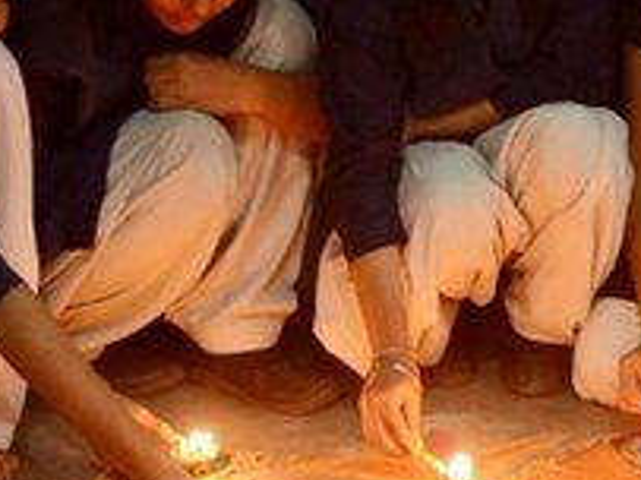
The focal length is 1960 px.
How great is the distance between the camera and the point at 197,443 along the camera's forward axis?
3.45 metres

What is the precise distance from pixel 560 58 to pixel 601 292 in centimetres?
48

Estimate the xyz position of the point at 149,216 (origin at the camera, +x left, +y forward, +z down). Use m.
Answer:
(0.32, 3.72, -0.04)

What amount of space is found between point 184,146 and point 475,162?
556 millimetres

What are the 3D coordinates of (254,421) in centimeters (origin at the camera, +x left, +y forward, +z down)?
(12, 373, 34)

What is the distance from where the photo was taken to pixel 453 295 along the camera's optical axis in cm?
377

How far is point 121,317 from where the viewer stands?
3.81 m

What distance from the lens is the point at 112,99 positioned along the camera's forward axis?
3772 mm

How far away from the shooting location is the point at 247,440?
3636mm

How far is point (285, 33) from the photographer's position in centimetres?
391

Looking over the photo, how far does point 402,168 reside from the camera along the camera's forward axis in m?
3.77

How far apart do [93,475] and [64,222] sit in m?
0.50

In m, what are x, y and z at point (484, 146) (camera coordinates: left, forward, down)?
(-0.32, 3.87, -0.18)

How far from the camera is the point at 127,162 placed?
3.73 metres

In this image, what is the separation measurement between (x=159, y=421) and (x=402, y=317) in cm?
47

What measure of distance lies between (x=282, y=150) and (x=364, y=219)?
0.33 m

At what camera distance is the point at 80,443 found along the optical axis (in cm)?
361

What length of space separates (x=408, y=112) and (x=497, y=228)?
0.31 metres
